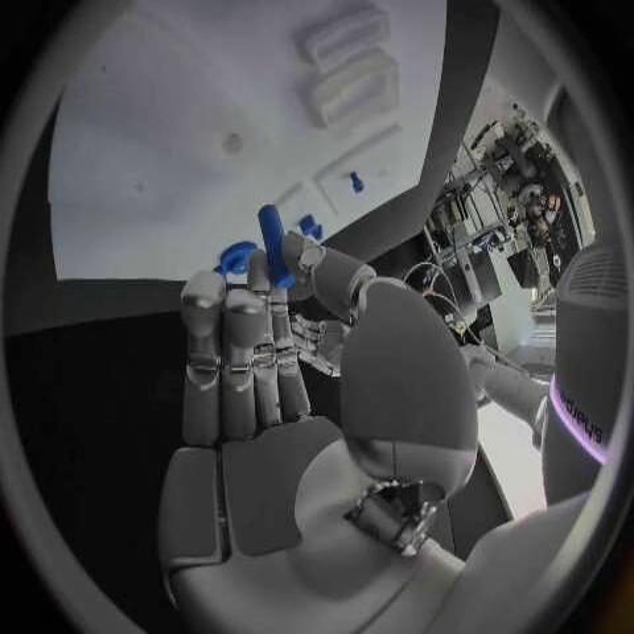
Query: Need the closer of pixel column 262, row 156 and pixel column 325, row 177 to the camera.
Result: Pixel column 262, row 156 is closer.
Query: what is distance of pixel column 395, row 128 to the camera
A rough figure will do.
Result: Approximately 6 inches.
Query: Checking: how far is pixel column 201, row 177 from my camera right now? A rough figure will do.
Result: About 5 inches from the camera.
Query: Tell me whether pixel column 213, row 147 is closer to the camera than pixel column 415, row 198. Yes or no?
Result: yes
Query: Could you estimate how far pixel column 461, row 202 is from the camera? A rough figure will do.
Result: Roughly 36 inches.
Query: Quick check: how far is pixel column 461, row 202 from pixel column 262, row 156? A rough figure will do.
Result: Around 59 inches.
